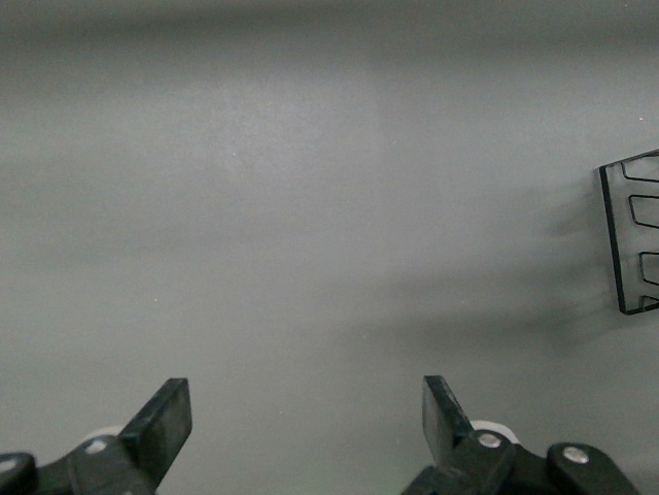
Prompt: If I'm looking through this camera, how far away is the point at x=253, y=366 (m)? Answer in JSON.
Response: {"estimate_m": 0.62}

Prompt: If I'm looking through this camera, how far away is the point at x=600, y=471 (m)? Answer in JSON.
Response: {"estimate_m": 0.09}

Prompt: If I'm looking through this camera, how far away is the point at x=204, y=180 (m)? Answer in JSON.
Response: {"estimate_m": 0.58}

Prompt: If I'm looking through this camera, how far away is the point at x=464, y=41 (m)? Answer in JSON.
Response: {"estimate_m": 0.55}

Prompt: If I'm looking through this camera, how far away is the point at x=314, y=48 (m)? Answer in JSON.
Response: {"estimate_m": 0.55}

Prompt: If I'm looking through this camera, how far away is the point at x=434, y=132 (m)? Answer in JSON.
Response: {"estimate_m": 0.56}

